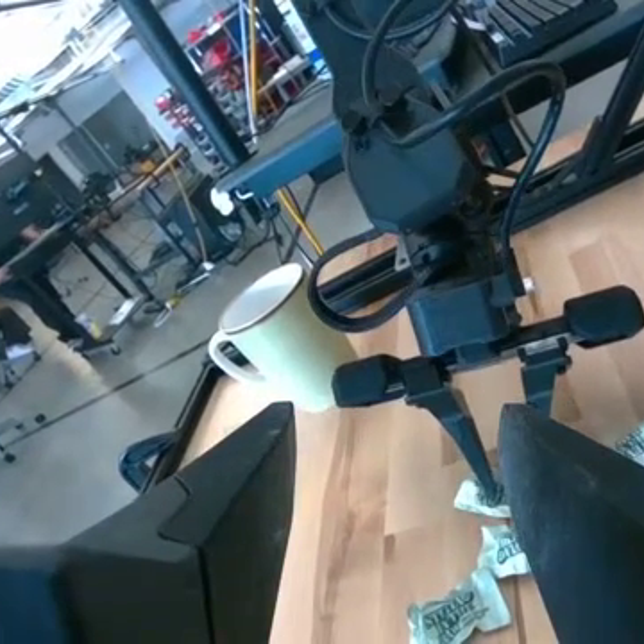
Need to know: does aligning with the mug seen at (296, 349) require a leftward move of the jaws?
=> yep
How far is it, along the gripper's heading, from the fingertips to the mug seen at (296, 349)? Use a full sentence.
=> The remaining forward travel before the fingers are even with the mug seen at (296, 349) is 37.4 cm.
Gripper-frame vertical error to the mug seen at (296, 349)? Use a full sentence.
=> The gripper's vertical error to the mug seen at (296, 349), expressed in its own frame, is 13.6 cm down.
